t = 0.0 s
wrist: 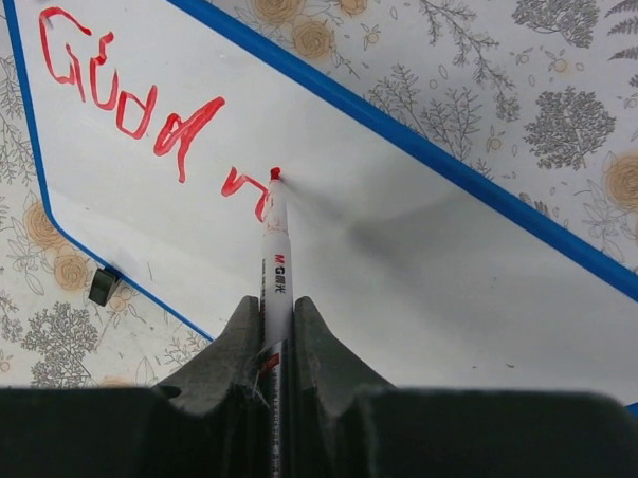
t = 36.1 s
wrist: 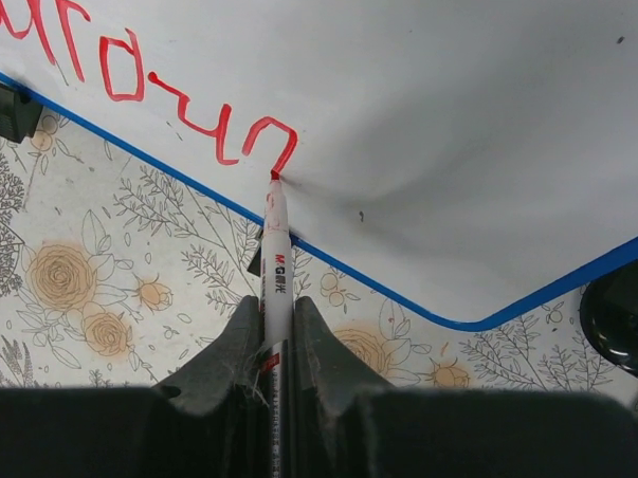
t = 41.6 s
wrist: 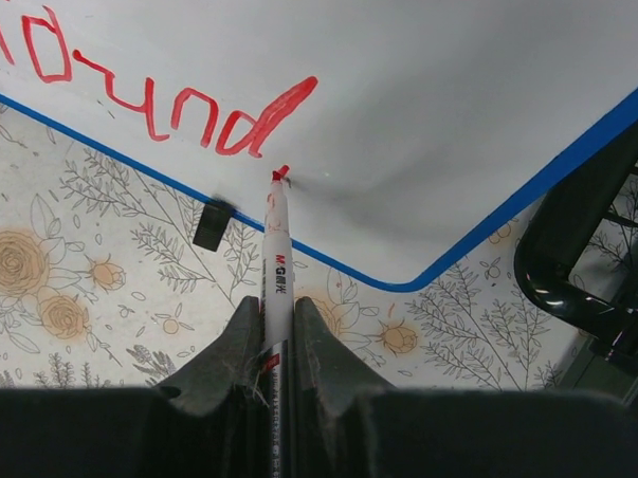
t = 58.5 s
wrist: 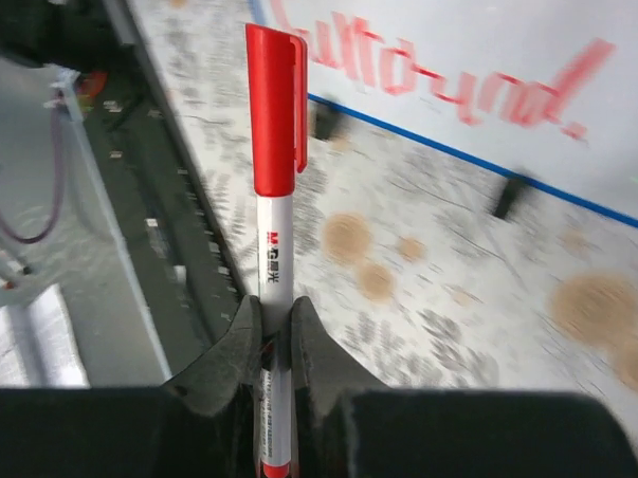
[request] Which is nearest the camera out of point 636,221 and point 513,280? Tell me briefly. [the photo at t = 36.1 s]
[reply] Going with point 636,221.
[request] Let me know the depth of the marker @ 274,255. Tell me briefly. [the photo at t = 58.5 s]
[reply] Approximately 4.7in.
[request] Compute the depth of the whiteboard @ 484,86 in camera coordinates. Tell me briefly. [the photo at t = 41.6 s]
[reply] It's roughly 4.9in from the lens.
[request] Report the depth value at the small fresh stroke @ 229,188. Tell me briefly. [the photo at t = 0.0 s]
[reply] Its depth is about 7.9in.
